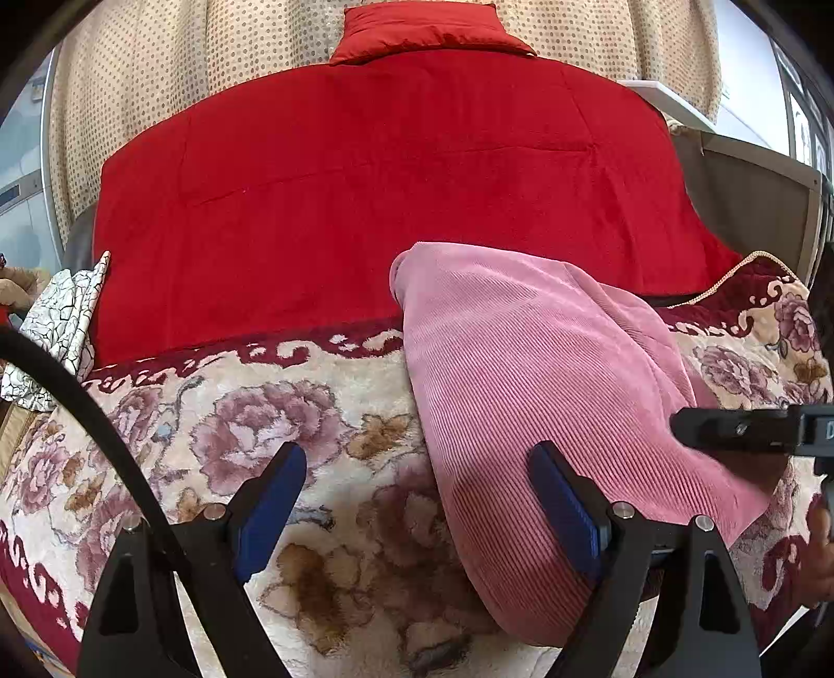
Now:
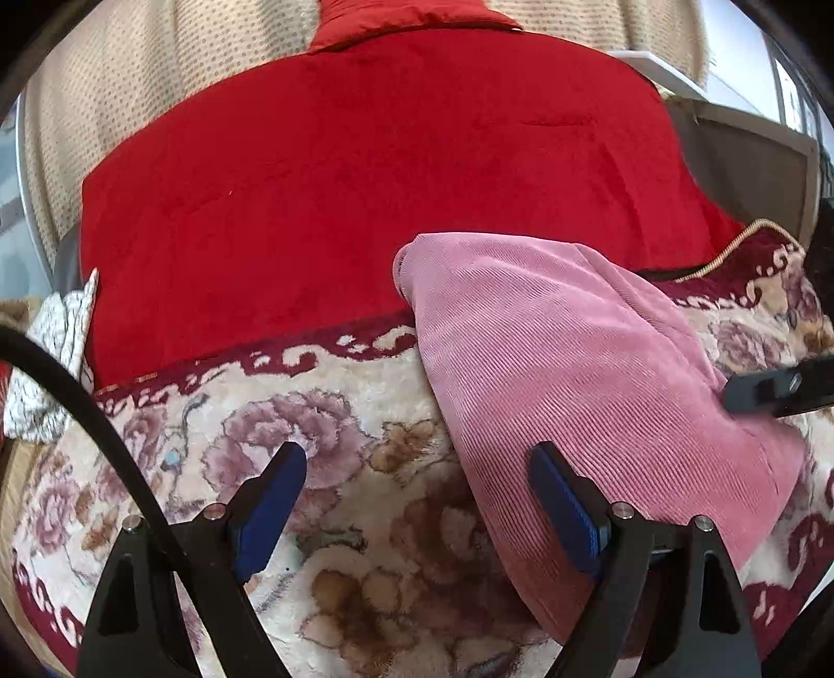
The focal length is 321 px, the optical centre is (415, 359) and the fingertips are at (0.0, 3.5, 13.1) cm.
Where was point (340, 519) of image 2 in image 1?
[312, 498]
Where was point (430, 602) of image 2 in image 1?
[387, 582]
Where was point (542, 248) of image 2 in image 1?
[532, 263]
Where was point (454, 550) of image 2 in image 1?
[415, 535]
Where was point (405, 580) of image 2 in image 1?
[367, 559]
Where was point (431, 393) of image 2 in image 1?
[410, 390]
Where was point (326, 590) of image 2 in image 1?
[291, 562]
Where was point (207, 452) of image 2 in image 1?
[197, 427]
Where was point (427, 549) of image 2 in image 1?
[390, 532]
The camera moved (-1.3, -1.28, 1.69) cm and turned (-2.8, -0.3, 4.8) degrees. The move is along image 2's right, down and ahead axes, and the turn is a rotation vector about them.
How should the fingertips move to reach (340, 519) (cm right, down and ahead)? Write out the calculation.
Same point in image 1: (312, 498)
Lens distortion: large, but it mostly cancels out here
Without the rotation = (312, 498) rotated by (2.8, 0.3, -4.8) degrees = (327, 487)
Disparity in y = 487 − 519 = -32 px
Pixels from centre = 487 − 359 = 128 px
Depth = (focal length × move down − pixels from centre × move ahead) ÷ disparity = (321 × (-1.28) − 128 × 1.69) ÷ (-32) = (-410.88 − 216.32) ÷ (-32) = -627.2 ÷ (-32) = 19.6 cm
Right of the camera ≈ -5.2 cm
Down from the camera ≈ 11.0 cm
Offset = (right, down, depth) − fingertips = (-5.2, 11.0, 19.6) − (0.0, 3.5, 13.1) = (-5.2, 7.5, 6.5) cm
Between the fingers? no
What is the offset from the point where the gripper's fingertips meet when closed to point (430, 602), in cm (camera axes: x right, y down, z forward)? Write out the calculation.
Same point in image 1: (387, 582)
Lens distortion: too large to triangulate
Depth ≈ 13.7 cm
Right of the camera ≈ 0.8 cm
Down from the camera ≈ 13.2 cm
Offset = (right, down, depth) − fingertips = (0.8, 13.2, 13.7) − (0.0, 3.5, 13.1) = (0.8, 9.7, 0.6) cm
Between the fingers? no
